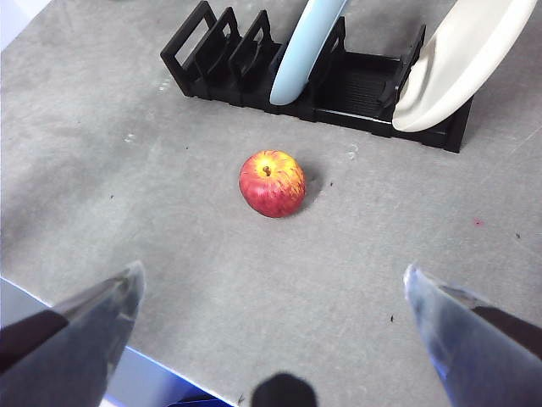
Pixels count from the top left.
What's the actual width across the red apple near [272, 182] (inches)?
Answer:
2.9
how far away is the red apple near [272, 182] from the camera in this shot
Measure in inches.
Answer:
15.7
